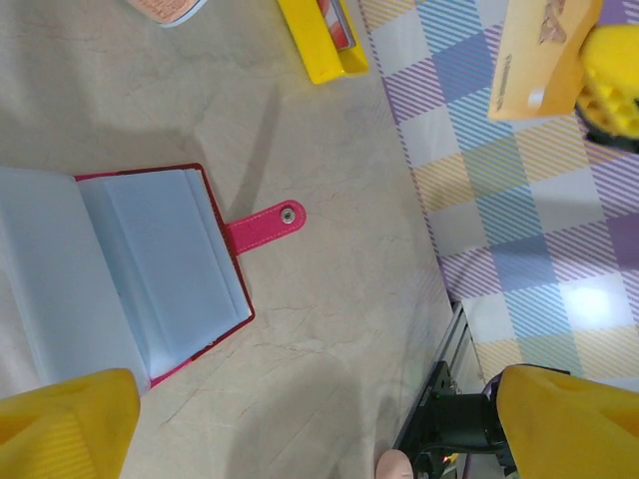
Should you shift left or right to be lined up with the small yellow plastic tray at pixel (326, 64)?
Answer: Should be right.
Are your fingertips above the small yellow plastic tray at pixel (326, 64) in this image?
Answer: No.
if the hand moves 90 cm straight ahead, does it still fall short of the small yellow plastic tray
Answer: no
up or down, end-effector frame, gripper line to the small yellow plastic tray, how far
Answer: Approximately 5.9 cm up.
